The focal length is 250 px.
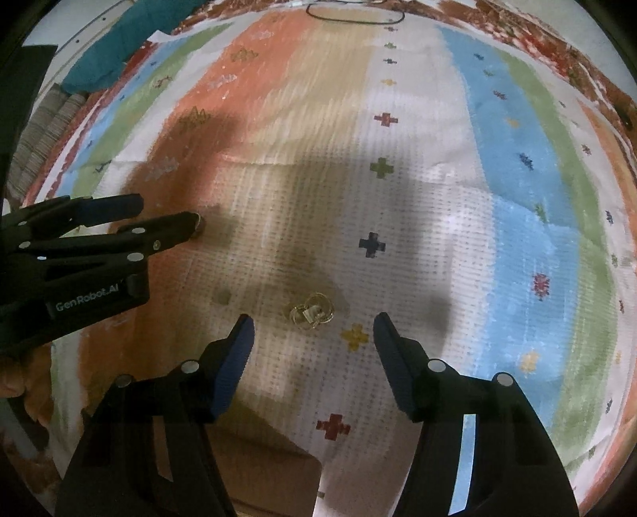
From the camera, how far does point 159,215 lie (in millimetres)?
167

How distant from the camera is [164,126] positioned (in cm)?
20.0

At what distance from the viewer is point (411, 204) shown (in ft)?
0.49

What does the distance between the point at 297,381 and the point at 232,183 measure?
143mm

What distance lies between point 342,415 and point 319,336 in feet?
0.17

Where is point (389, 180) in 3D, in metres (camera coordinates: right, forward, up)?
(0.049, 0.155, 0.054)

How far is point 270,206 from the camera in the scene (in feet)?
0.53

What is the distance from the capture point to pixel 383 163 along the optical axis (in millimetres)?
159

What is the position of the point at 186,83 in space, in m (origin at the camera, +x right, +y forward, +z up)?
(-0.172, 0.223, 0.232)

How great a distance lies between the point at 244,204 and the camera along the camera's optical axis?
0.537 ft

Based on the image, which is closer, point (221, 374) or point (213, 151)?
point (221, 374)

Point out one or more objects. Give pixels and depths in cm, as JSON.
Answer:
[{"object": "small gold charm", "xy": [313, 310], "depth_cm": 14.0}]

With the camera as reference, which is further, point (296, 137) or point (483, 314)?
point (296, 137)

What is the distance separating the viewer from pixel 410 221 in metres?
0.15

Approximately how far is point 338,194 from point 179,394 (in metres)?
0.14

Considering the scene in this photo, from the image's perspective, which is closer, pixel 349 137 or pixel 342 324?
pixel 342 324

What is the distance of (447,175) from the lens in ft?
0.49

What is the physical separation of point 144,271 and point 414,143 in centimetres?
18.8
